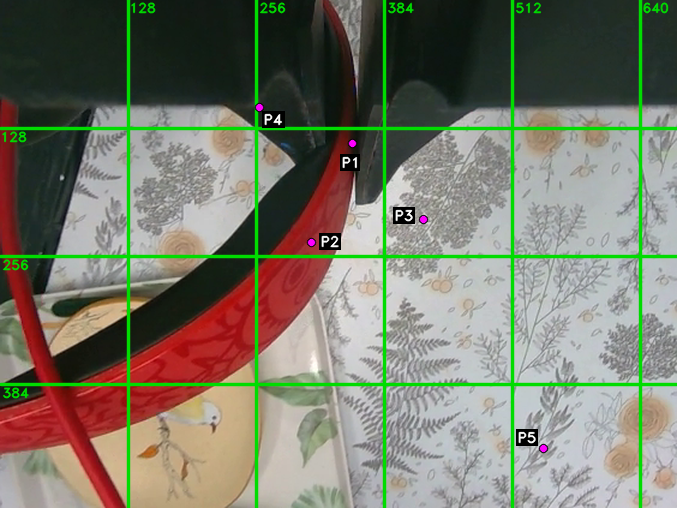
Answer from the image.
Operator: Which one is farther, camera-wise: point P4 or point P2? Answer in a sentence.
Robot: Comparing point P4 with point P2, the object at greater depth is point P2.
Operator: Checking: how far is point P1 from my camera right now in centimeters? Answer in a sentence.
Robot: Point P1 sits 11.1 cm from the camera.
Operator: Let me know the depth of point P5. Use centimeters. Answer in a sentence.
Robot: The scene depth at point P5 is 40.2 cm.
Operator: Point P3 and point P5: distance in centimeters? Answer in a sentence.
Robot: The estimated distance from point P5 to point P3 is 22.2 cm.
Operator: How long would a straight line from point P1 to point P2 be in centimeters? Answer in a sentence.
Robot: The Euclidean distance from point P1 to point P2 measures 2.6 cm.
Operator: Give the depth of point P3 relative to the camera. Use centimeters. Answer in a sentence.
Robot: The z-distance from the camera to point P3 is 37.9 cm.
